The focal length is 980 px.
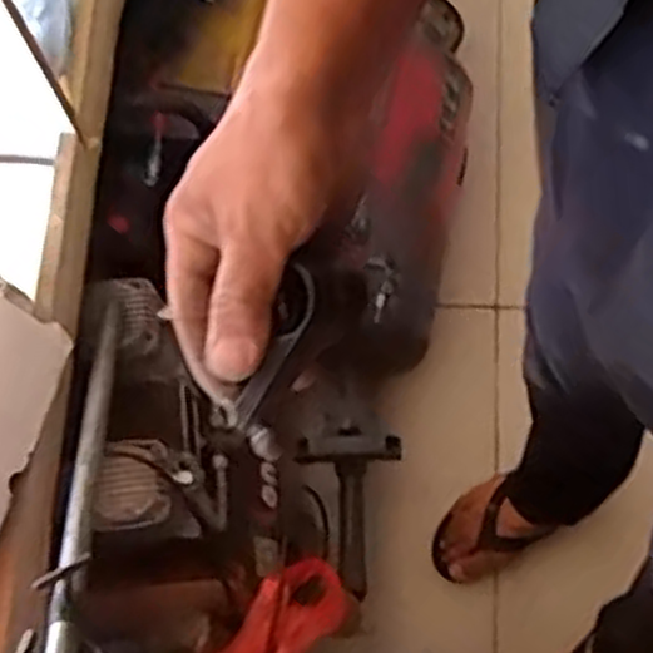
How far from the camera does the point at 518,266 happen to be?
1461 millimetres

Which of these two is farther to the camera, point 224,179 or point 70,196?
point 70,196

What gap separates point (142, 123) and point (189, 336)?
754 mm

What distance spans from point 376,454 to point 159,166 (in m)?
0.438

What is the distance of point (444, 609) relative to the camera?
1349 millimetres

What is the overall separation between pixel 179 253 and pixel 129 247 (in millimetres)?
703

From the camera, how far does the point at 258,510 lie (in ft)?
3.882

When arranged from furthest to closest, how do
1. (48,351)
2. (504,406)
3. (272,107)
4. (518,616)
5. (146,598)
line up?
1. (504,406)
2. (518,616)
3. (146,598)
4. (48,351)
5. (272,107)

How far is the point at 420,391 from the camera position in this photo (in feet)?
4.646

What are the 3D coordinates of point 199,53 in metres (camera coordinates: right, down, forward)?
(-0.153, -0.333, 1.261)

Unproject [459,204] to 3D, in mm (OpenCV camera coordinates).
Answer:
(196, -176, 1444)

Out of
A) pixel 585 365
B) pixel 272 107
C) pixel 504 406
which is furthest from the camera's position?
pixel 504 406

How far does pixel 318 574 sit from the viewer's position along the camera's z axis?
3.377 ft

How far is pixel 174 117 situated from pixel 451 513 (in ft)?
2.049

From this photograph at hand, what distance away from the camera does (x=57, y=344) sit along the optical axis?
0.875 meters

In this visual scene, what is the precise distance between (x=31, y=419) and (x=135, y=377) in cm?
17.3

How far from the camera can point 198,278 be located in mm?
472

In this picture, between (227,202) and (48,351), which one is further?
(48,351)

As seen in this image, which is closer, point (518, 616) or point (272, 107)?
point (272, 107)

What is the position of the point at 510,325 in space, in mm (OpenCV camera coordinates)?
(274, -1, 1444)

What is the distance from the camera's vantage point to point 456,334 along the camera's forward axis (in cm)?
143.1

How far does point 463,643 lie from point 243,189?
1.051m

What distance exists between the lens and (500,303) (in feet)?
4.746
